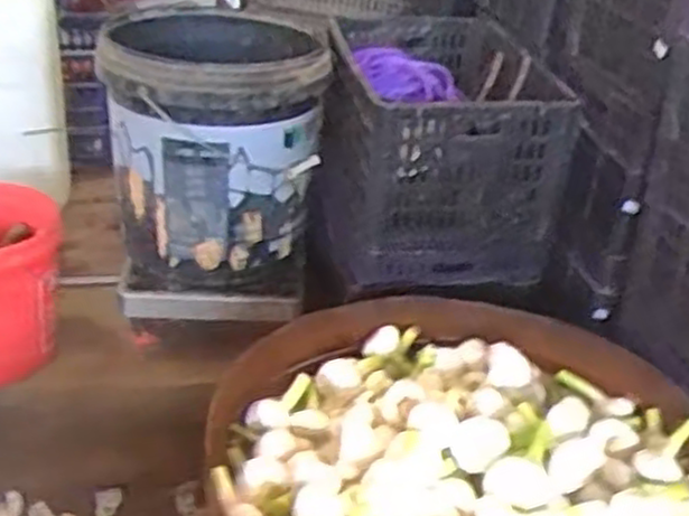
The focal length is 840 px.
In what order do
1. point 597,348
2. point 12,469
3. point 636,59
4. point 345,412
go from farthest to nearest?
point 12,469 → point 636,59 → point 597,348 → point 345,412

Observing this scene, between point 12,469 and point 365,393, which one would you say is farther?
point 12,469

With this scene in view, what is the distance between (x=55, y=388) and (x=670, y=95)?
1.023 m

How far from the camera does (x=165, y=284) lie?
137.2 cm

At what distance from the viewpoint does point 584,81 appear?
134.5cm

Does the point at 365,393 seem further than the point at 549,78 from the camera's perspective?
No

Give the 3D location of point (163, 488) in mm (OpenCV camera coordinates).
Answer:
(-312, 397, 1443)

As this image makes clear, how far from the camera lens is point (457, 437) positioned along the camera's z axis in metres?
0.947

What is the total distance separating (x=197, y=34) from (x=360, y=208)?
43.1 cm

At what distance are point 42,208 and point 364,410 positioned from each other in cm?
66.5

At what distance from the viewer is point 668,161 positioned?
114.6 cm

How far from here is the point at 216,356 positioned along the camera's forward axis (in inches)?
54.26

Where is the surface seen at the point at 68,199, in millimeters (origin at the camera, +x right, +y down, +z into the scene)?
(-596, -126, 1807)

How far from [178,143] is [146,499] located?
0.632 meters

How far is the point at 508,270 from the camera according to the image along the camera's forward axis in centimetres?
132.6

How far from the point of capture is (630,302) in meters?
1.305

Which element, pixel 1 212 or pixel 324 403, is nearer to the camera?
pixel 324 403

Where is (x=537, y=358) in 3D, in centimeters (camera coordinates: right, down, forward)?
(26.6, 13.9, 115.8)

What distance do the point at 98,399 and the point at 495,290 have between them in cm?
66.6

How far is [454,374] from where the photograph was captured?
1148 mm

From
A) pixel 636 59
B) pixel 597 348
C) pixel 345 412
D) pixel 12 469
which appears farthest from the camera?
pixel 12 469

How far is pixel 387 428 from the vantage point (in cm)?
97.3

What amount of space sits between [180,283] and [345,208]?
298mm
